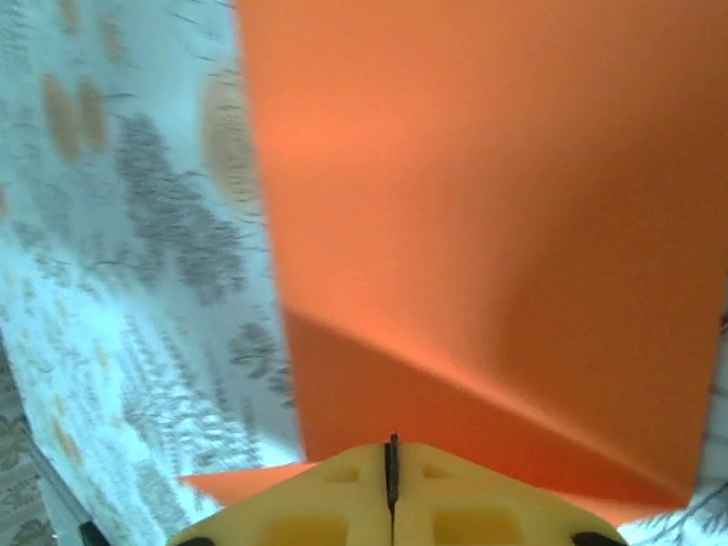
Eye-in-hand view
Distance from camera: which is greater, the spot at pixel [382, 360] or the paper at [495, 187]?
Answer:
spot at pixel [382, 360]
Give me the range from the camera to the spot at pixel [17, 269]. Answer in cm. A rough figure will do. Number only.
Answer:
41
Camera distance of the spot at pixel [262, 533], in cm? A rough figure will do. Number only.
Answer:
7
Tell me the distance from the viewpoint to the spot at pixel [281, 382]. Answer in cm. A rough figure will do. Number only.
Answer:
17
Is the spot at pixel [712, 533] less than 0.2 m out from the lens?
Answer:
yes
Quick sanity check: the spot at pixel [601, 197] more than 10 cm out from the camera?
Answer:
no
